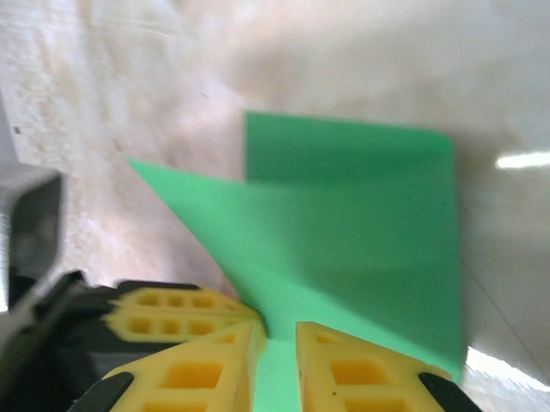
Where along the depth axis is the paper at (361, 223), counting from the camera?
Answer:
107 millimeters from the camera.
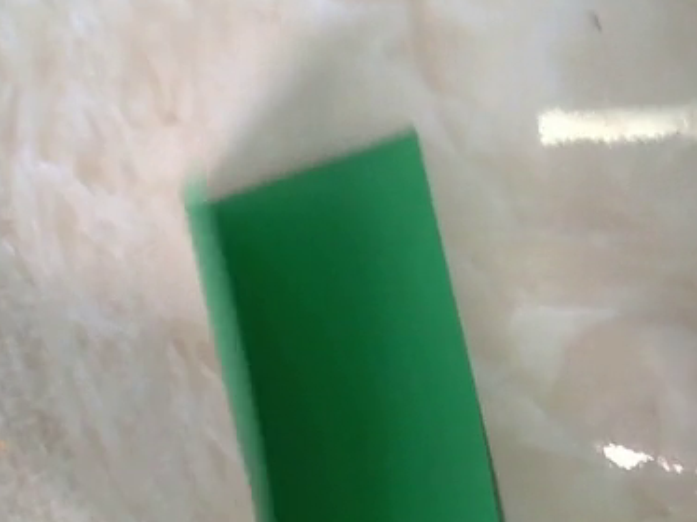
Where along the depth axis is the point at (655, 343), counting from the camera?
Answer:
114 millimeters from the camera.
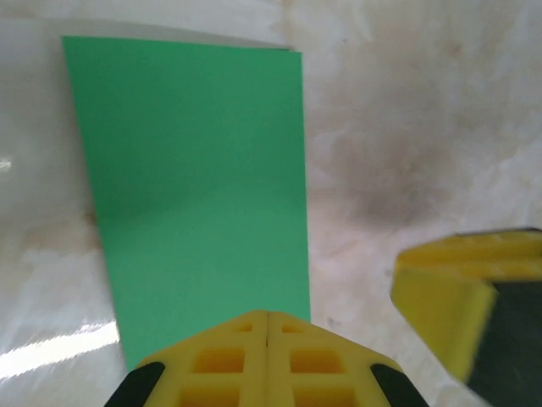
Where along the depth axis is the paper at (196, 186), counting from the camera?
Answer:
140 millimeters from the camera.
